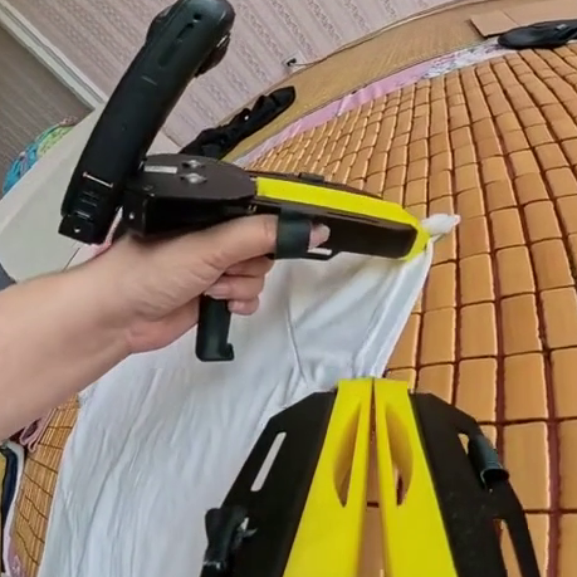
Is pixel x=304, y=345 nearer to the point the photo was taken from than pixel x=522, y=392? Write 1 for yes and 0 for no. 0
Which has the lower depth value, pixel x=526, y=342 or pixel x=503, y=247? Pixel x=526, y=342
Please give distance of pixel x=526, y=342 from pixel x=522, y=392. Around 2.8 cm
